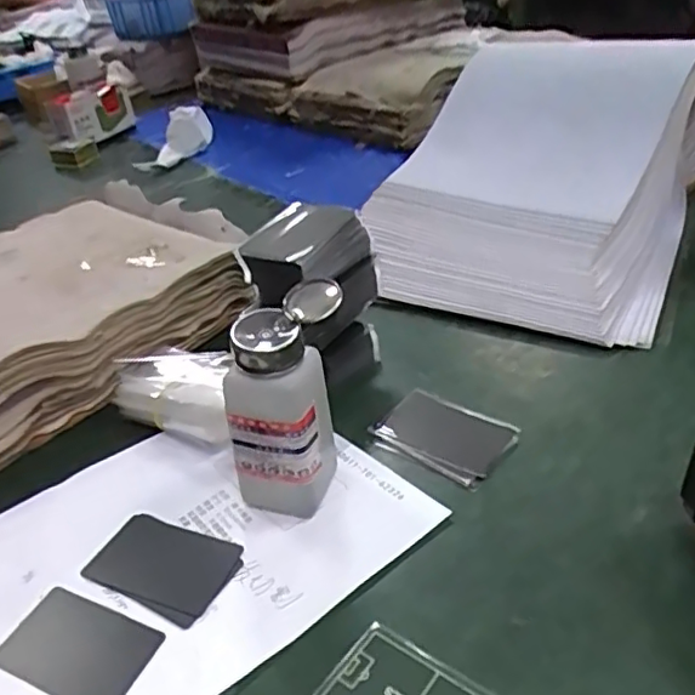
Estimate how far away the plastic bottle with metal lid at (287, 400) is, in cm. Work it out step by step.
Endpoints: (265, 307), (298, 519)
Real span ≈ 13.3 cm
Span in the image = √((298 - 265)² + (519 - 307)²) = 215 px
Focal length ≈ 680 px
Distance from the camera = focal length × real span / span in the image = 680 × 13.3 / 215 = 42.1 cm
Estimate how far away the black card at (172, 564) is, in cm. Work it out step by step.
Endpoints: (110, 538), (219, 593)
Real span ≈ 7.6 cm
Span in the image = √((219 - 110)² + (593 - 538)²) = 122 px
Distance from the camera = focal length × real span / span in the image = 680 × 7.6 / 122 = 42.4 cm
